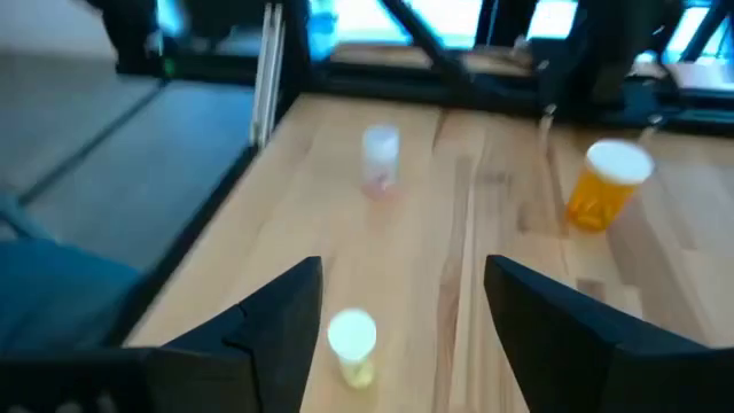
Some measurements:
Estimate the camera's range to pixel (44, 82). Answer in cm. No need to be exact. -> 228
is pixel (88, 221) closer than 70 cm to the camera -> No.
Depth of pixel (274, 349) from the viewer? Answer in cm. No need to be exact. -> 7
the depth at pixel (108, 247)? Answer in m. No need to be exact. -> 1.35
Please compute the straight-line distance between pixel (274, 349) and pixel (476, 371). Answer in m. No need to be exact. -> 0.21
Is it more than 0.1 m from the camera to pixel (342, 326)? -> Yes.
